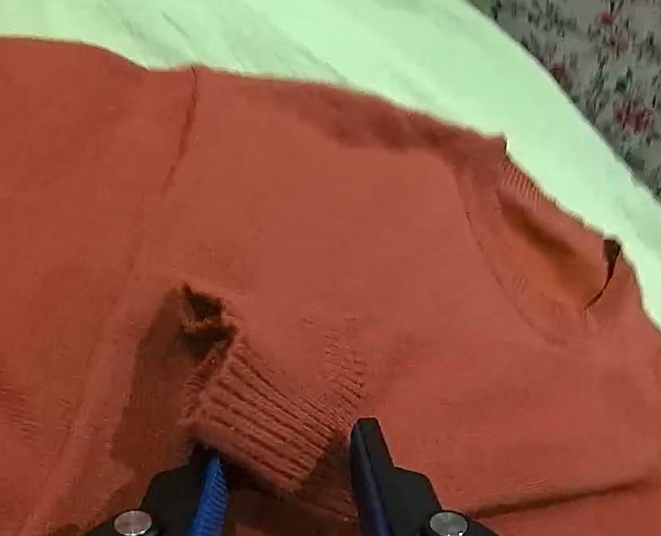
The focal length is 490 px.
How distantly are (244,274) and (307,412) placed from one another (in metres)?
0.05

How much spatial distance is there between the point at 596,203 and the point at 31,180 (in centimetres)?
38.3

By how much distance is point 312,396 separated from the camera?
12.4 cm

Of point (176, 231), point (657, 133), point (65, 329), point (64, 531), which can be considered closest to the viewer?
point (64, 531)

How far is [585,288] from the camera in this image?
29.9 centimetres

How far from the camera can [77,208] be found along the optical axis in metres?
0.14

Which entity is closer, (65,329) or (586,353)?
(65,329)

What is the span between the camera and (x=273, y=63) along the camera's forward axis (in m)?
0.22

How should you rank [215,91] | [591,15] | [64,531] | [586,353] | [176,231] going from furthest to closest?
1. [591,15]
2. [586,353]
3. [215,91]
4. [176,231]
5. [64,531]

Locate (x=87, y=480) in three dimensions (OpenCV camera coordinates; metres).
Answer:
(-0.061, 0.053, 0.105)

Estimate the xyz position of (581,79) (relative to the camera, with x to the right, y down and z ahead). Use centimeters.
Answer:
(21.5, -16.2, 35.8)

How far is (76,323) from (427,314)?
130mm

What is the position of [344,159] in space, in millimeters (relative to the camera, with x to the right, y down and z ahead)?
(6, -46, 207)

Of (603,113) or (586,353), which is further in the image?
(603,113)

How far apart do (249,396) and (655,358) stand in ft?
1.16

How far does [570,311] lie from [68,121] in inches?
11.16

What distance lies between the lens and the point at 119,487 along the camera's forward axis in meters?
0.11

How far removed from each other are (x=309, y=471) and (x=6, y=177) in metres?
0.12

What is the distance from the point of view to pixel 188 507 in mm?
79

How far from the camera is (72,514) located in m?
0.10

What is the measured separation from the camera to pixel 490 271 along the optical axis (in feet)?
0.79

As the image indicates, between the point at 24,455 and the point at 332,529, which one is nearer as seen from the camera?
the point at 24,455

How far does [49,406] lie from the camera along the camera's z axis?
108 millimetres
